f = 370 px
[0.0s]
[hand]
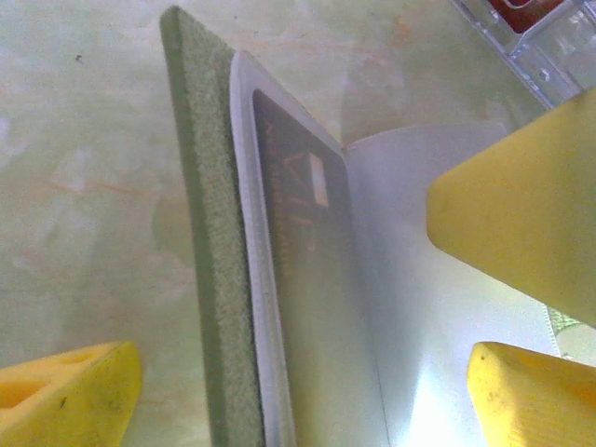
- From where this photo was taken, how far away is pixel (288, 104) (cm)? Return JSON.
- {"value_cm": 8.7}
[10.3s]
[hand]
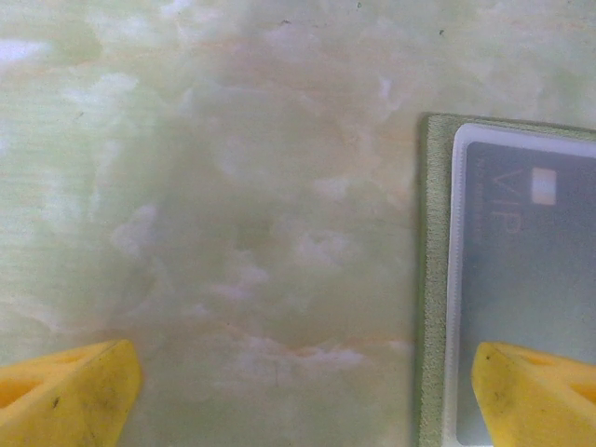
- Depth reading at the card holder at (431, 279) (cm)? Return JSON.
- {"value_cm": 10.9}
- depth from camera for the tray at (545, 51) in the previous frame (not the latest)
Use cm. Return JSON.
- {"value_cm": 16.7}
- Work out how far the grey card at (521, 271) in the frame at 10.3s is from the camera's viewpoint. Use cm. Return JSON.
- {"value_cm": 11.4}
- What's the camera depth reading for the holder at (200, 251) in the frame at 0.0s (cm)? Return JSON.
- {"value_cm": 5.4}
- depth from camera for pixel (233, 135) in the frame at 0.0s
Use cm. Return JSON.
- {"value_cm": 6.3}
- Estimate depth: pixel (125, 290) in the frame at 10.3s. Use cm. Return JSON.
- {"value_cm": 9.6}
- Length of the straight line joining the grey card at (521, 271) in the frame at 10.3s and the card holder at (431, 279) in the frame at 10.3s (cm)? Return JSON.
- {"value_cm": 3.1}
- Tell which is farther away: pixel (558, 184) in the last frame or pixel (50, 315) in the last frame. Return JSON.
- {"value": "pixel (558, 184) in the last frame"}
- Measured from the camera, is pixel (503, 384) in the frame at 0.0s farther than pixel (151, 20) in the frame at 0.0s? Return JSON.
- {"value": false}
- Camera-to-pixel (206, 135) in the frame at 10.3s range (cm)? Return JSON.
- {"value_cm": 10.4}
